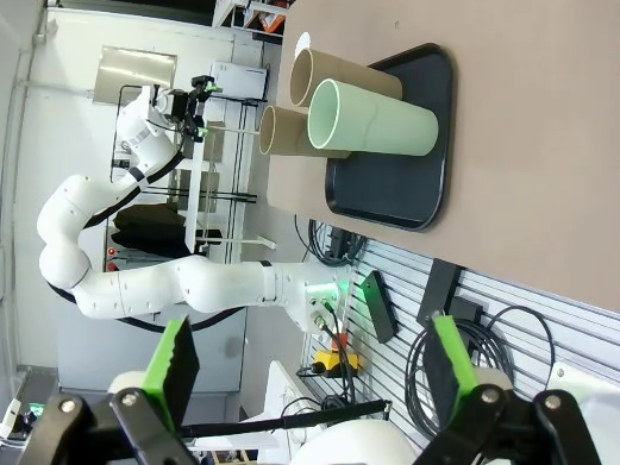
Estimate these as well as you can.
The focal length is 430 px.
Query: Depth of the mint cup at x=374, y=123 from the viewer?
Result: approx. 496 millimeters
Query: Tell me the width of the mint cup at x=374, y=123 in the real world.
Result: approx. 78 millimeters
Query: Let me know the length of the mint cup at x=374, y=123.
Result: approx. 173 millimeters
